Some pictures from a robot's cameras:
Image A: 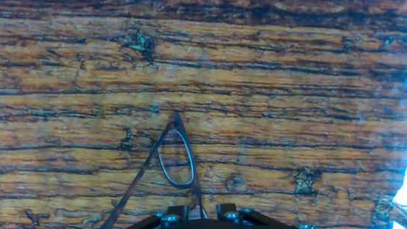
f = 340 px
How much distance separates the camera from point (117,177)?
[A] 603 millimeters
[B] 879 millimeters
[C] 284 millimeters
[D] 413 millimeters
C
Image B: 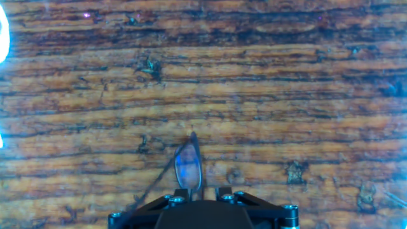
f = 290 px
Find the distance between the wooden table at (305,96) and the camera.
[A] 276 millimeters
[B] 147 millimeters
A
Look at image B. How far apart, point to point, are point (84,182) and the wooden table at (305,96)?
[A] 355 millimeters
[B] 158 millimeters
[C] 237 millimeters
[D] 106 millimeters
C
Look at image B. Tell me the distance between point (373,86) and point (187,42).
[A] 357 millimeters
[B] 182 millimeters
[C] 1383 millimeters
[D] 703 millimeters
B
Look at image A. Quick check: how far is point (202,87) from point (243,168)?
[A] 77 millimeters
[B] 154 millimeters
A
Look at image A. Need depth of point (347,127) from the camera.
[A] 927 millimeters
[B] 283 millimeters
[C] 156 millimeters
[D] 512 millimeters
B
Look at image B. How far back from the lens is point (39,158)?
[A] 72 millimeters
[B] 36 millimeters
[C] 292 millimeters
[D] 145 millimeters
C
